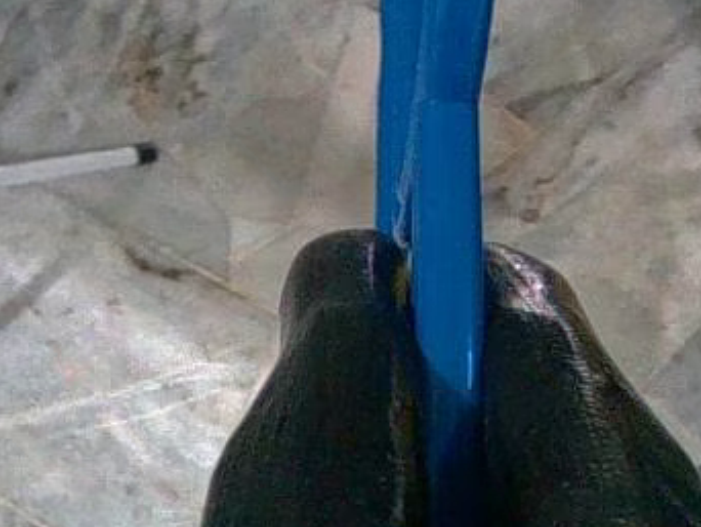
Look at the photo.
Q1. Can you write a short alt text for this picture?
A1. Two dark gripper fingers around a blue object above a marbled grey surface, with a white, dark-tipped stick off to the left.

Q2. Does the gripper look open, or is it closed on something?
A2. Closed on a blue object

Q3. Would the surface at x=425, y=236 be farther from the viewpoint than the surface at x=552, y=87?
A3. No

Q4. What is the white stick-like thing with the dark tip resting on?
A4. It is resting on a grey, marble-patterned surface.

